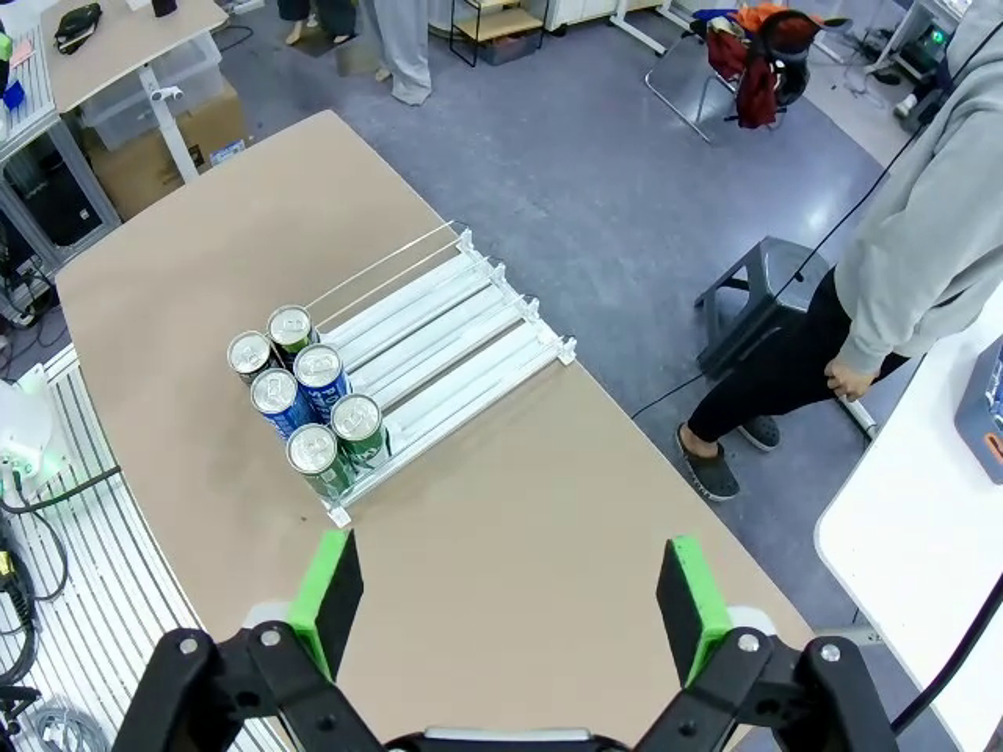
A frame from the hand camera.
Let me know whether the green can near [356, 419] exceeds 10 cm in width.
no
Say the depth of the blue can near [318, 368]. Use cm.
57.2
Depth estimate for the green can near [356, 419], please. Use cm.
55.5
